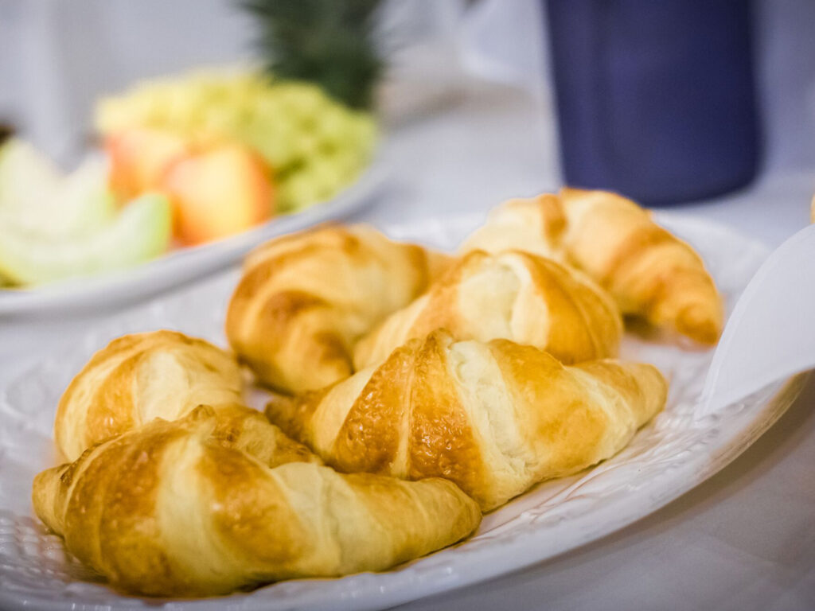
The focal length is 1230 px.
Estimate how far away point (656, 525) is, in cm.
36.5
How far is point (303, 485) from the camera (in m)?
0.352
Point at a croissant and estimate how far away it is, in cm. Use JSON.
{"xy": [235, 514], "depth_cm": 34.0}
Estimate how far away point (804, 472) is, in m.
0.375
